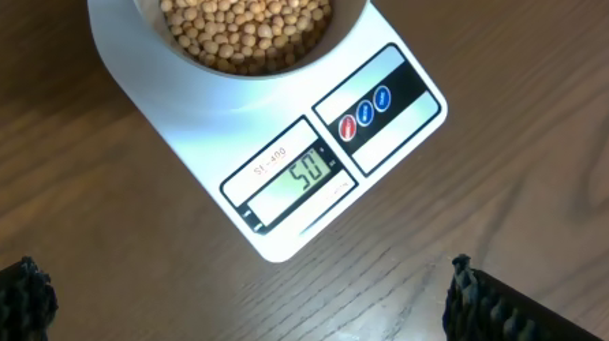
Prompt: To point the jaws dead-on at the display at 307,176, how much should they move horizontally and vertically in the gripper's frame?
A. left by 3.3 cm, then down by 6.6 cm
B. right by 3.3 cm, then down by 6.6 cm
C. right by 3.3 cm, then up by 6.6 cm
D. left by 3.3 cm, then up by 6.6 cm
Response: B

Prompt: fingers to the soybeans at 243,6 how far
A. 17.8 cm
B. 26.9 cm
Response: A

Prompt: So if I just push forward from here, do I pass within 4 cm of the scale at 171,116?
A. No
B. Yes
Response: A

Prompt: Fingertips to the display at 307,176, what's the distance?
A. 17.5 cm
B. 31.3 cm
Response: A

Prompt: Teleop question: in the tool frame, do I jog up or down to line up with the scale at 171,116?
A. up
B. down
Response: B

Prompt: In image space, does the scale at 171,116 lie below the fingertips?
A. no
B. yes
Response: A

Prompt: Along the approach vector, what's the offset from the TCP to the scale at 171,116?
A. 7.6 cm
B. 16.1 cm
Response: B

